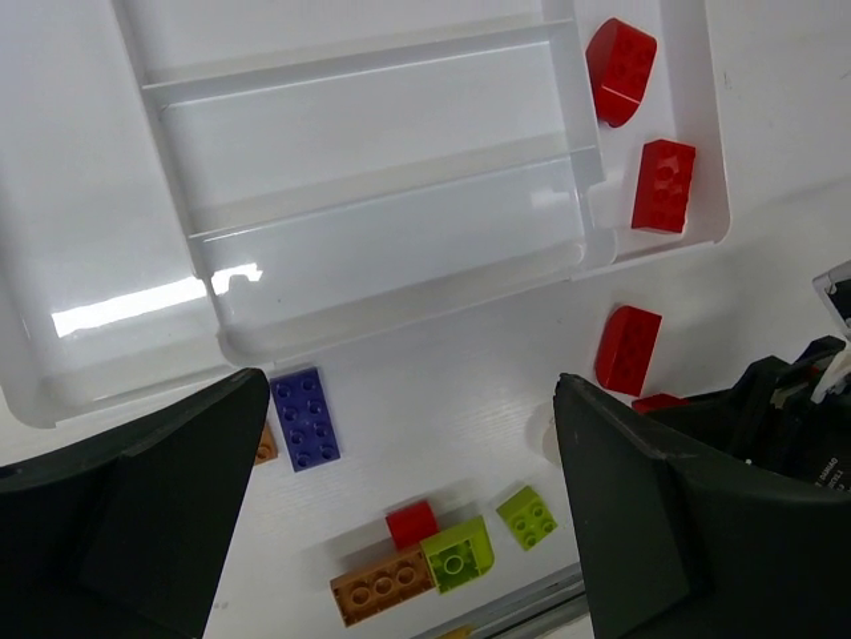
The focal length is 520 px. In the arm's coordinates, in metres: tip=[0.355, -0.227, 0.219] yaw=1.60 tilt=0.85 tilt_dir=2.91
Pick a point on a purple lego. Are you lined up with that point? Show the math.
Purple lego: at (305, 418)
Where the gripper would land if it went straight down: (330, 328)
Error right in the picture ≈ -0.017 m
Error up in the picture ≈ -0.059 m
Picture right, in the arm's axes = (cos(yaw), sin(yaw)) = (cos(1.60), sin(1.60)) = (-0.029, 1.000)
Picture up, in the arm's axes = (-sin(yaw), cos(yaw)) = (-1.000, -0.029)
Move = error right × picture right + error up × picture up = -0.017 × (-0.029, 1.000) + (-0.059) × (-1.000, -0.029) = (0.059, -0.015) m
New position = tip + move = (0.355, -0.227) + (0.059, -0.015) = (0.414, -0.242) m
Distance to move = √(0.059² + (-0.015)²) = 0.061 m
Lined up (within 0.02 m)? 0.061 ≥ 0.02, so no
